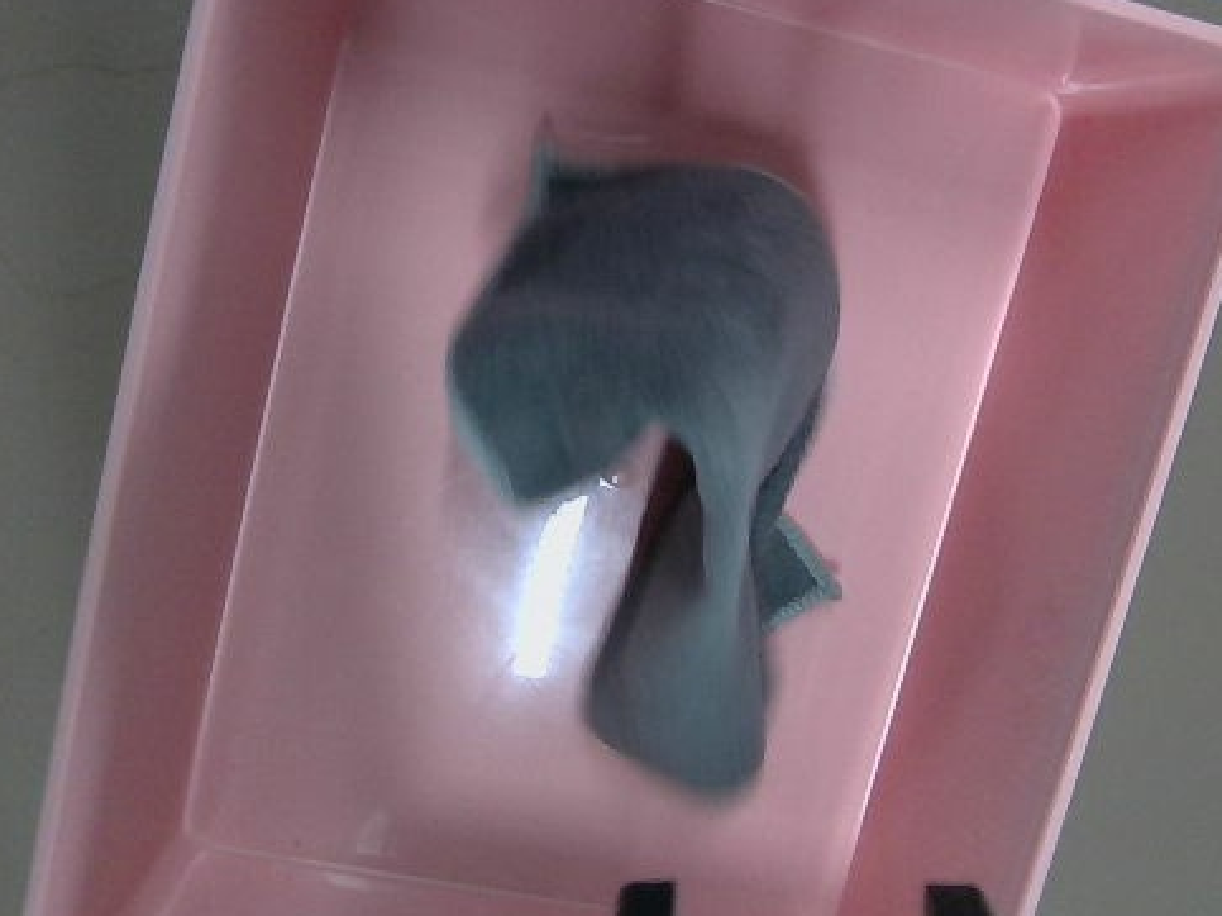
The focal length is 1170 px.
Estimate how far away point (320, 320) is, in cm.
36.2
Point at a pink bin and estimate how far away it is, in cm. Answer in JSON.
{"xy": [314, 730], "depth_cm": 38.4}
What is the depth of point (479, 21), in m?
0.353
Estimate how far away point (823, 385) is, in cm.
38.2
